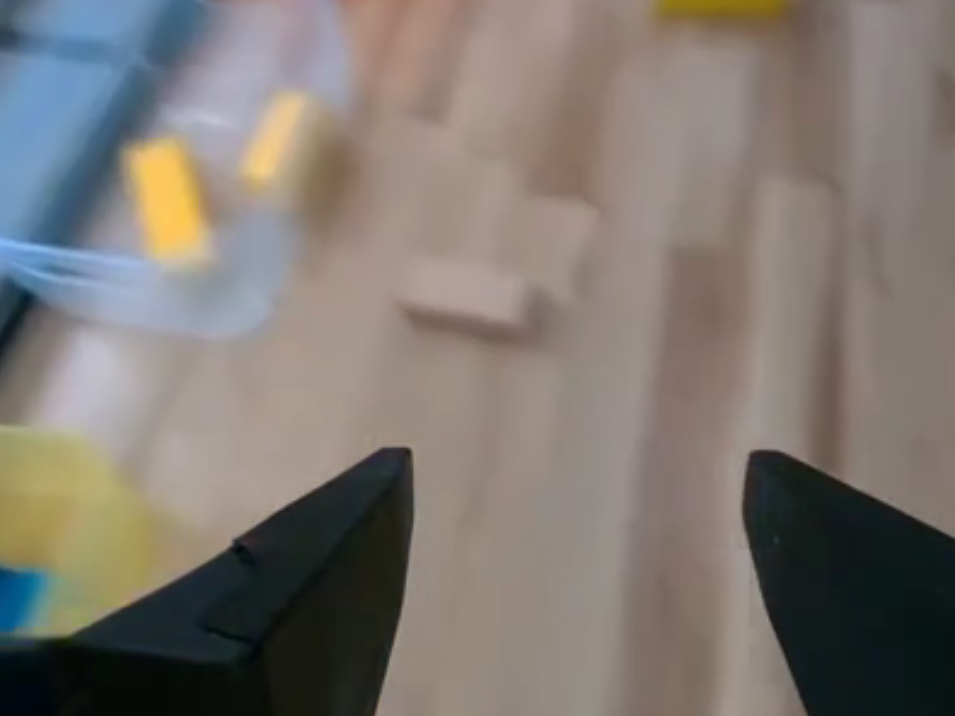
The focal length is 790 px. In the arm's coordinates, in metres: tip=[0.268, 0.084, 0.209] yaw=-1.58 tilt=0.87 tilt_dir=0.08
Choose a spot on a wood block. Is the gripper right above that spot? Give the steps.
Wood block: at (460, 296)
Spot straight below the gripper: (609, 686)
Gap right in the image ≈ -0.063 m
Gap up in the image ≈ 0.172 m
Image right, in the arm's axes = (cos(yaw), sin(yaw)) = (cos(-1.58), sin(-1.58)) = (-0.009, -1.000)
Image up, in the arm's axes = (-sin(yaw), cos(yaw)) = (1.000, -0.009)
Move = gap right * image right + gap up * image up = -0.063 * (-0.009, -1.000) + 0.172 * (1.000, -0.009) = (0.173, 0.061) m
Goal = tip + move = (0.268, 0.084) + (0.173, 0.061) = (0.441, 0.145) m
Length of the move = sqrt(0.173^2 + 0.061^2) = 0.183 m
Lined up (within 0.02 m)? 0.183 >= 0.02, so no
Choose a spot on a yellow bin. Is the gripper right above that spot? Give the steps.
Yellow bin: at (15, 487)
Spot straight below the gripper: (609, 686)
Gap right in the image ≈ -0.268 m
Gap up in the image ≈ 0.085 m
Image right, in the arm's axes = (cos(yaw), sin(yaw)) = (cos(-1.58), sin(-1.58)) = (-0.009, -1.000)
Image up, in the arm's axes = (-sin(yaw), cos(yaw)) = (1.000, -0.009)
Move = gap right * image right + gap up * image up = -0.268 * (-0.009, -1.000) + 0.085 * (1.000, -0.009) = (0.087, 0.267) m
Goal = tip + move = (0.268, 0.084) + (0.087, 0.267) = (0.355, 0.351) m
Length of the move = sqrt(0.087^2 + 0.267^2) = 0.281 m
Lined up (within 0.02 m)? 0.281 >= 0.02, so no
